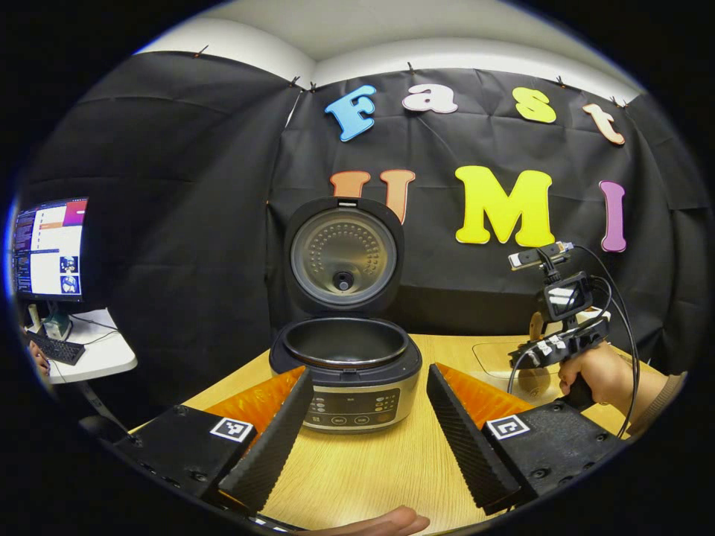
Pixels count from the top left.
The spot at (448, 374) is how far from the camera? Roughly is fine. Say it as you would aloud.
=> five inches
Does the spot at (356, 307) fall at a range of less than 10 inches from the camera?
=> no
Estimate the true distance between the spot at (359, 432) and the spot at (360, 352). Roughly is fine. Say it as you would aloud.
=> seven inches
